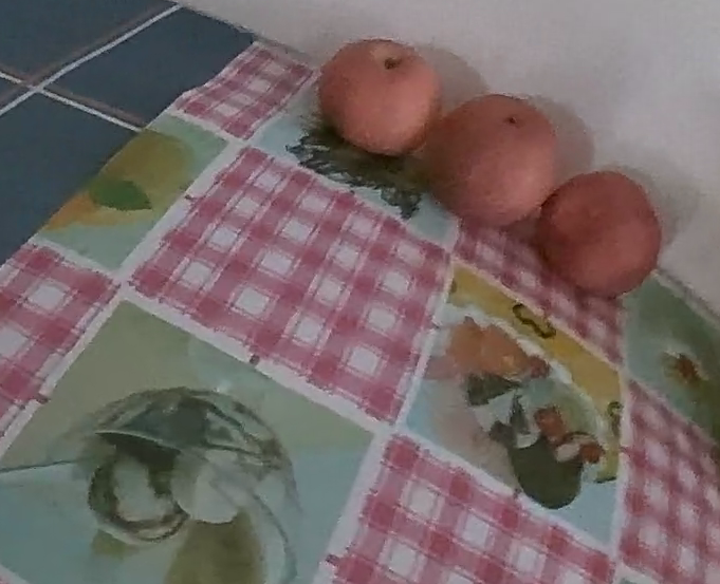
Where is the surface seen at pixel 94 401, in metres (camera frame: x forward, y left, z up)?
(0.216, 0.094, -0.038)

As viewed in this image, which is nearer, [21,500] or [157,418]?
[21,500]

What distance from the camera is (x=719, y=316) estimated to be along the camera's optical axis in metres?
0.469

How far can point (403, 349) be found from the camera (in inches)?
11.39

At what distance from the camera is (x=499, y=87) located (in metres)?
0.434

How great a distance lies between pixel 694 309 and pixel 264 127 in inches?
13.22

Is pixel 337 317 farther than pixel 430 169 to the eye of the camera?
No

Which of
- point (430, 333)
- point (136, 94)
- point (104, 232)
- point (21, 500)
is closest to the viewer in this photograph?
point (21, 500)

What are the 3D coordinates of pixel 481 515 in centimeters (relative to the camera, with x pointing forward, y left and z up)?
(25.2, -5.3, -8.8)

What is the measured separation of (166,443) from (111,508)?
0.032m

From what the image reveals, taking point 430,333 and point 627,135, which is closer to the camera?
point 430,333

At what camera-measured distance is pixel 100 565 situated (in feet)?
0.590

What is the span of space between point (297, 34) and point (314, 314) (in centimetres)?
26.0

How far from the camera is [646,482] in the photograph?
12.05 inches

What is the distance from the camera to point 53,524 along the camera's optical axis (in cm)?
18.1

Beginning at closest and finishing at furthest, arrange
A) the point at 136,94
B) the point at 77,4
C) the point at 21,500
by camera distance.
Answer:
the point at 21,500 → the point at 136,94 → the point at 77,4

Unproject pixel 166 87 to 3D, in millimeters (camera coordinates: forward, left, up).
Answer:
(364, 108, 126)

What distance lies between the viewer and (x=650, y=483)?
1.007ft

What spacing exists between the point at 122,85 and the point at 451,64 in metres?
0.221

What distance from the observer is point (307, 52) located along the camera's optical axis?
1.488ft

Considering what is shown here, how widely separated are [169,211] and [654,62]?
33.1 cm

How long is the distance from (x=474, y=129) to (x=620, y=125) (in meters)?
0.135

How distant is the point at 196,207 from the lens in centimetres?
29.7
